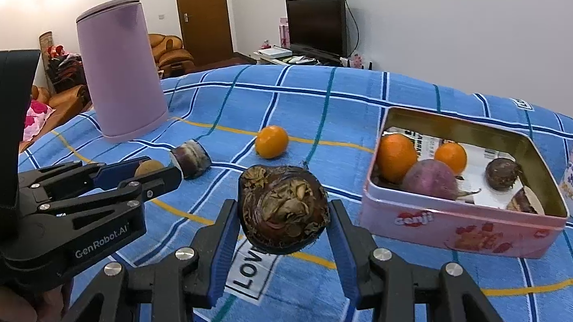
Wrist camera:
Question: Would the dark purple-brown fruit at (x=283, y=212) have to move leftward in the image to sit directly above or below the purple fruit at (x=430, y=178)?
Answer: No

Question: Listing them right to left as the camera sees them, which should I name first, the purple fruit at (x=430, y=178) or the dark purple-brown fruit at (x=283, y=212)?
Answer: The purple fruit

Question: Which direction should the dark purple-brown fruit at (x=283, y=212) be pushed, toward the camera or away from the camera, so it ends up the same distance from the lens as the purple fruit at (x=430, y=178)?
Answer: Away from the camera

